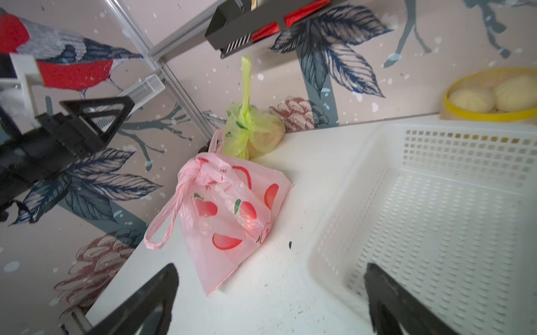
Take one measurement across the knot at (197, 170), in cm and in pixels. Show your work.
Real size ≈ 5.8 cm
Edges: (196, 157), (200, 184)
Size in pixels = √((200 − 196)² + (184 − 157)²) = 27 px
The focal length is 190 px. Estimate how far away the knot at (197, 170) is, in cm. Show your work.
Distance from the camera = focal length × real size ÷ size in pixels = 190 × 5.8 ÷ 27 = 40.8 cm
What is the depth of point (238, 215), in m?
0.422
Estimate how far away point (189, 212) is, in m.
0.405
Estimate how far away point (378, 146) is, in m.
0.387
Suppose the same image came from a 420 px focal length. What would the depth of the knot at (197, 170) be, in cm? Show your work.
Distance from the camera = focal length × real size ÷ size in pixels = 420 × 5.8 ÷ 27 = 90.2 cm
